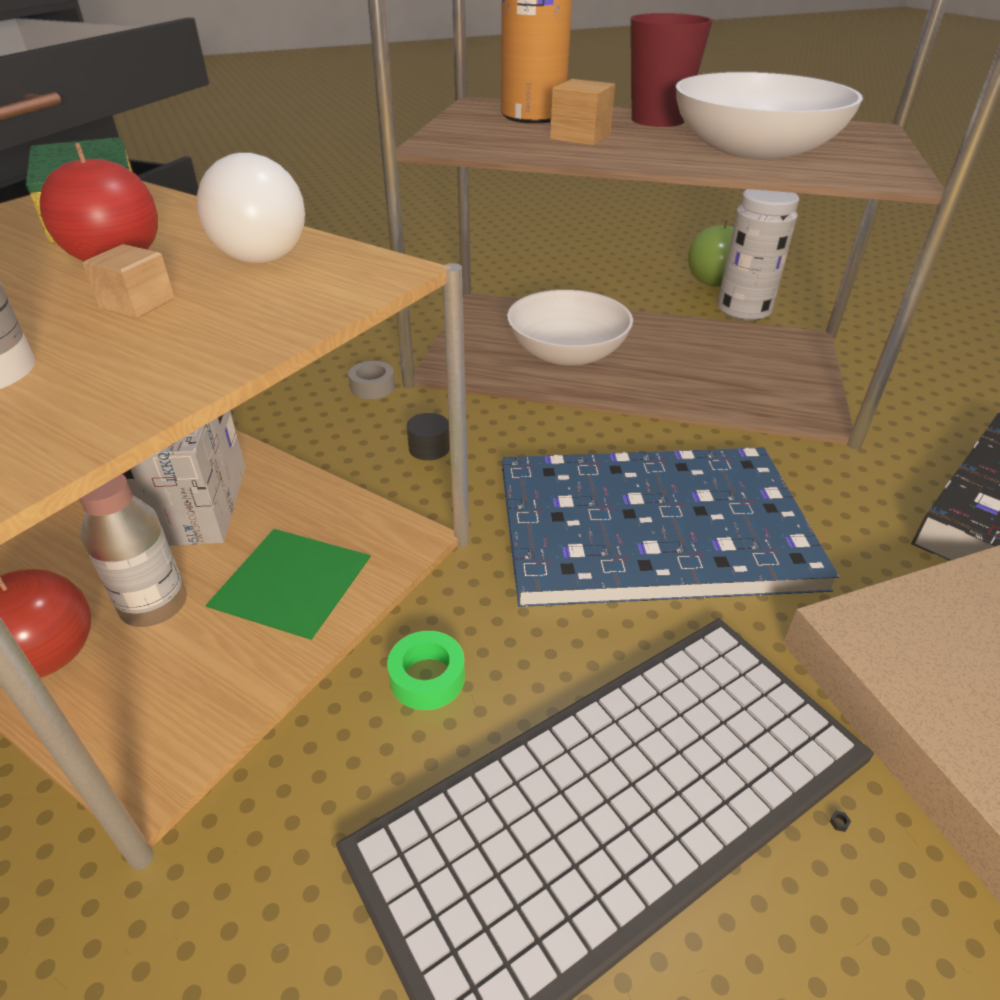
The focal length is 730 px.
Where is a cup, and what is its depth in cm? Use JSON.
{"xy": [663, 63], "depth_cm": 68.6}
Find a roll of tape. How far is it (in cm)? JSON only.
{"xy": [371, 373], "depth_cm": 80.6}
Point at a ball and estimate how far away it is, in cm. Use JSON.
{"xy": [250, 208], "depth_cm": 42.1}
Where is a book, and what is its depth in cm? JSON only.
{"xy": [657, 528], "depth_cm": 60.3}
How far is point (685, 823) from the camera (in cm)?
41.4
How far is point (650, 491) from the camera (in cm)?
63.9
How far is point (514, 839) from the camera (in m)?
0.409
